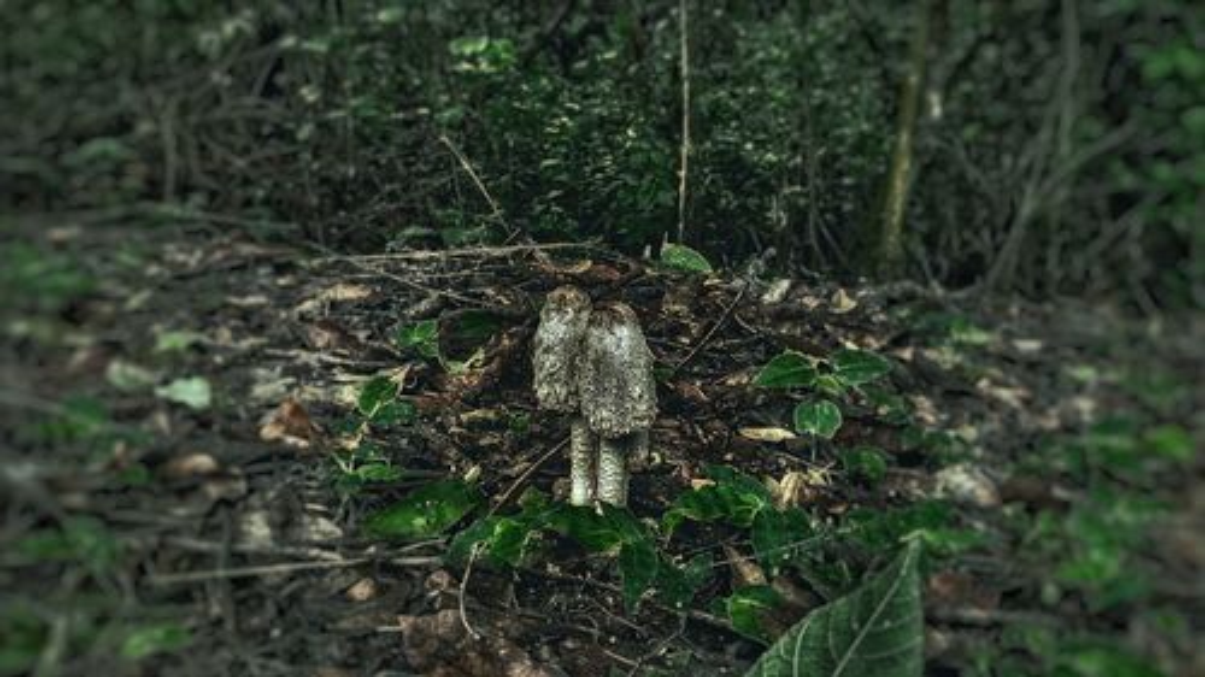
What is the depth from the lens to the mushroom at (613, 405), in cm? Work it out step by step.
Edge pixels: (625, 304), (608, 504)
Real size parallel to the image plane: about 12.3 cm
Size in the image = sqrt((625 - 608)^2 + (504 - 304)^2) = 201 px
Focal length: about 780 px
Depth = focal length * real size / size in the image = 780 * 12.3 / 201 = 47.7 cm
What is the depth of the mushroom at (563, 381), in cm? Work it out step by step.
Edge pixels: (567, 285), (572, 504)
Real size parallel to the image plane: about 13.5 cm
Size in the image = sqrt((572 - 567)^2 + (504 - 285)^2) = 219 px
Depth = focal length * real size / size in the image = 780 * 13.5 / 219 = 48.1 cm
